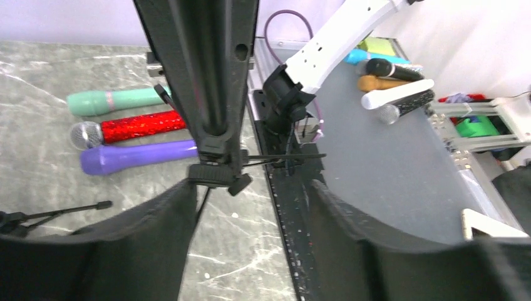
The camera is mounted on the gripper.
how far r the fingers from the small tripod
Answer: 37.2 centimeters
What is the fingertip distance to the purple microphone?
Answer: 37.2 centimeters
